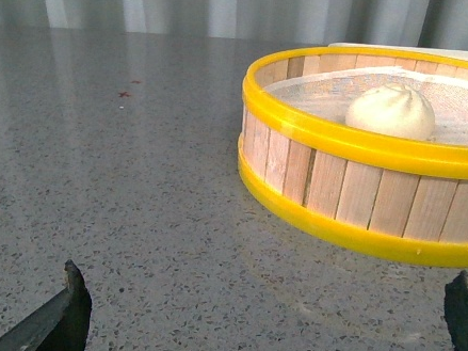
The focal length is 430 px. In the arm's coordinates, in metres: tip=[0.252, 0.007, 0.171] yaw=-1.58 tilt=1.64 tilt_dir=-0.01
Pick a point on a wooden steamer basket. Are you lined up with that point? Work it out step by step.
Wooden steamer basket: pixel (390, 197)
Where the gripper would land if lowered vertically: below the picture
Gap right in the picture ≈ 0.076 m
Gap up in the picture ≈ 0.113 m
Picture right, in the arm's axes = (cos(yaw), sin(yaw)) = (cos(-1.58), sin(-1.58)) = (-0.009, -1.000)
Picture up, in the arm's axes = (-sin(yaw), cos(yaw)) = (1.000, -0.009)
Move = gap right × picture right + gap up × picture up = 0.076 × (-0.009, -1.000) + 0.113 × (1.000, -0.009) = (0.112, -0.077) m
New position = tip + move = (0.252, 0.007) + (0.112, -0.077) = (0.364, -0.070) m
Distance to move = √(0.112² + (-0.077)²) = 0.136 m
Lined up (within 0.02 m)? 0.136 ≥ 0.02, so no
